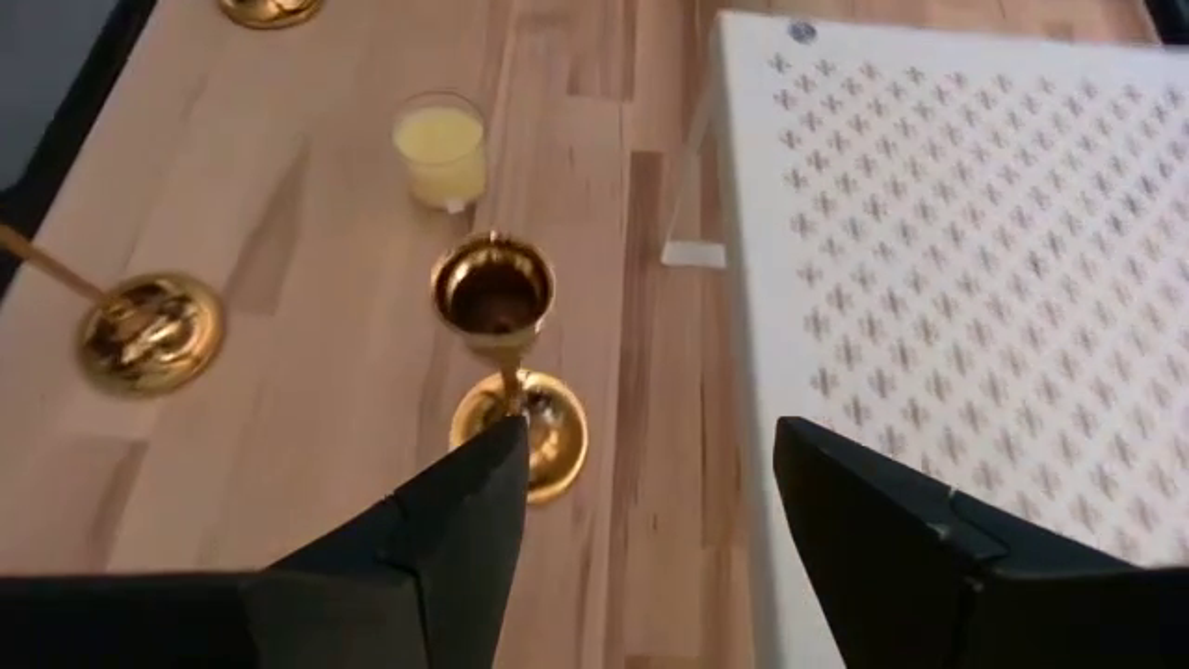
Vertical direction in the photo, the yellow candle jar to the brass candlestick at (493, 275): down.
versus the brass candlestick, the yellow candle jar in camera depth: farther
